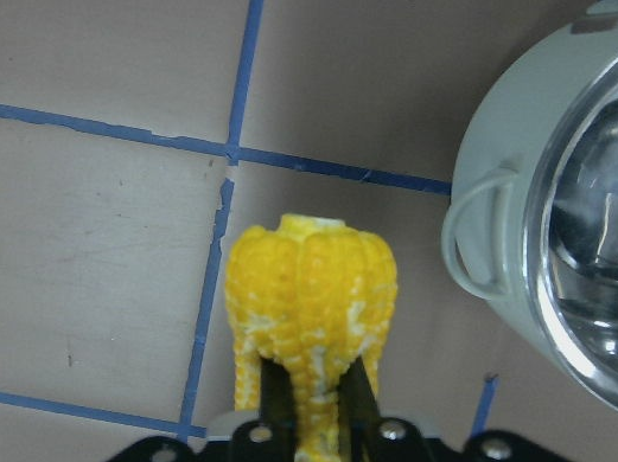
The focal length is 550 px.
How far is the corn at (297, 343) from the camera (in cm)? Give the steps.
Physical span ≈ 4.0 cm
Edge pixels: (234, 335), (380, 354)
Span in pixels = √((380 − 234)² + (354 − 335)²) = 147 px
Distance from the camera = focal length × physical span ÷ span in pixels = 550 × 4.0 ÷ 147 = 15.0 cm
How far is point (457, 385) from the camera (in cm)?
44.6
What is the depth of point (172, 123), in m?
0.413
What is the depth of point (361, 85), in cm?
40.3
